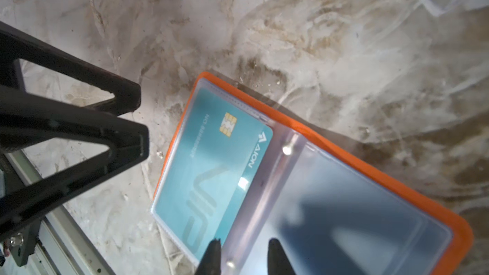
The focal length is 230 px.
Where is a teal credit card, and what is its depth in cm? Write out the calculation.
Position in the image: (225, 140)
Edge pixels: (178, 238), (237, 107)
Size in pixels = √((237 - 178)² + (238 - 107)²) = 144 px
Physical size ≈ 8.5 cm
Distance from the camera = focal length × physical size / size in pixels = 230 × 8.5 / 144 = 13.6 cm
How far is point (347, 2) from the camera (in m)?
0.112
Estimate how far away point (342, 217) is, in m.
0.100
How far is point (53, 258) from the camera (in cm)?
24.4
